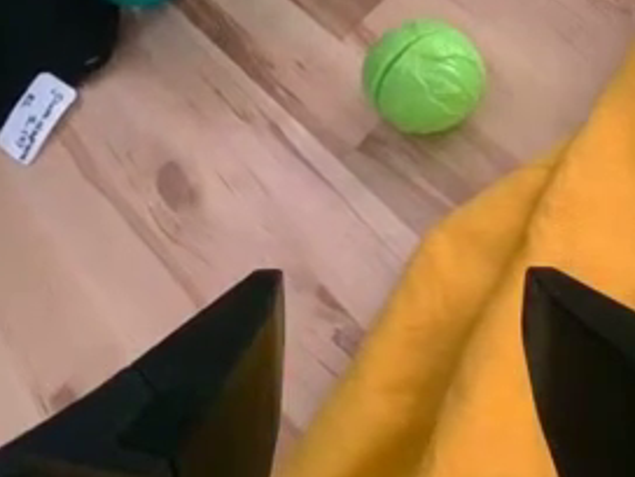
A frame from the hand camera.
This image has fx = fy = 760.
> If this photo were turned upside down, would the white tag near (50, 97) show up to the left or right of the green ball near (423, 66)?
right
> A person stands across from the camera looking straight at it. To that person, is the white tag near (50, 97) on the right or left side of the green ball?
right
